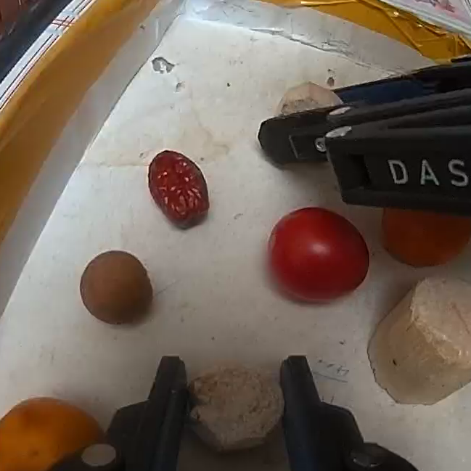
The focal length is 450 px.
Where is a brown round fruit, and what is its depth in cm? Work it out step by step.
Location: (114, 283)
Edges: (103, 252), (126, 323)
Size in the image = √((126 − 103)² + (323 − 252)²) = 75 px
True size ≈ 2.1 cm
Depth = focal length × true size / size in the image = 450 × 2.1 / 75 = 12.6 cm
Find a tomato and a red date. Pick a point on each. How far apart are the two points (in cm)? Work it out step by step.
Tomato: at (319, 257), depth ≈ 13.0 cm
Red date: at (178, 189), depth ≈ 14.7 cm
Gap across the image ≈ 4.9 cm
Depth gap = 14.7 − 13.0 = 1.7 cm
Distance = √(gap across the image² + depth gap²) = √(4.9² + 1.7²) = 5.2 cm
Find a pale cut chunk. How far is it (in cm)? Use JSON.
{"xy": [445, 332], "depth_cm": 11.5}
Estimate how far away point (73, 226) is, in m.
0.15
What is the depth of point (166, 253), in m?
0.15
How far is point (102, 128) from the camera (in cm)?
17.3
